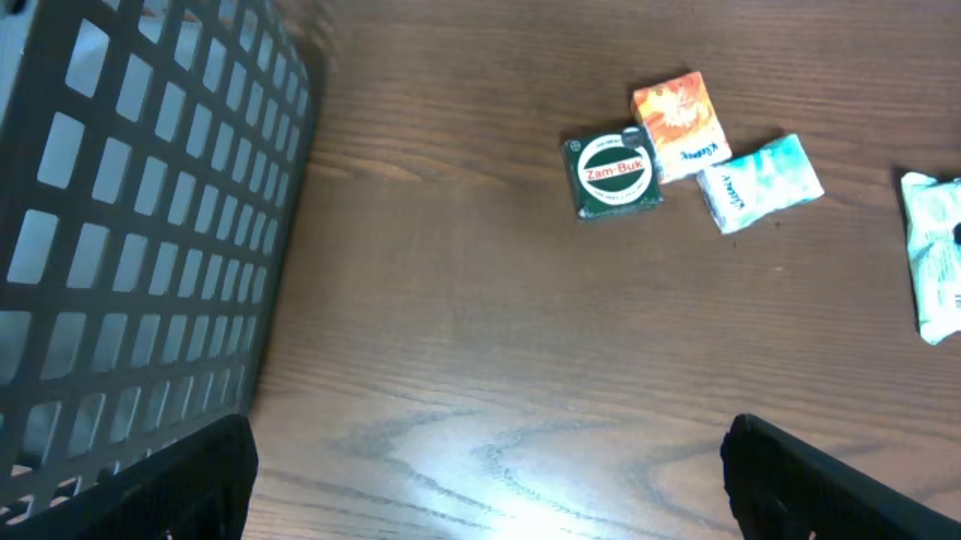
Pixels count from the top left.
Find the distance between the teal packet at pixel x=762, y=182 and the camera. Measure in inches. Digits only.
13.9
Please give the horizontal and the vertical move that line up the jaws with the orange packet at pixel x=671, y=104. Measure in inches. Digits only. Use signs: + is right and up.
(5.6, 0.9)
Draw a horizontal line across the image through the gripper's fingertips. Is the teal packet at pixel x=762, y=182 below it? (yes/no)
no
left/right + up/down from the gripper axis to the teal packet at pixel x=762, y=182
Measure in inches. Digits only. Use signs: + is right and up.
(8.0, -1.0)
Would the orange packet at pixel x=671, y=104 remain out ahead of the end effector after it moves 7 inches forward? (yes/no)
yes
